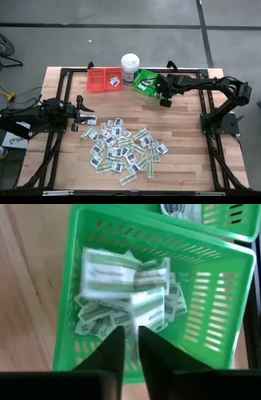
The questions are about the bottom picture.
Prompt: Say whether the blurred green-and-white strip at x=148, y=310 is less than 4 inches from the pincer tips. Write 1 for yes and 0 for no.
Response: 1

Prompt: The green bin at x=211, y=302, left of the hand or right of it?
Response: Right.

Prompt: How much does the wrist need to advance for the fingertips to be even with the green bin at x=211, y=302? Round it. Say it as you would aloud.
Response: Three inches.

